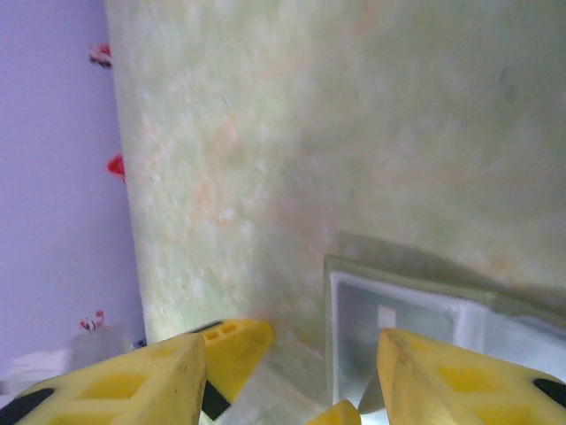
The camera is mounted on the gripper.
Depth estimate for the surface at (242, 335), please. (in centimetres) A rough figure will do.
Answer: approximately 24 cm
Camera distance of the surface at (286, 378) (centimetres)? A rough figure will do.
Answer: approximately 25 cm
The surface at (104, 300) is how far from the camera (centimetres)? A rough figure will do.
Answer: approximately 59 cm
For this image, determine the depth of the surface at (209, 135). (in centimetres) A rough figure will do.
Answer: approximately 28 cm
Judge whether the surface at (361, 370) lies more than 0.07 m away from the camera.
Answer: yep
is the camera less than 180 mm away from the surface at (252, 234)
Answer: nope
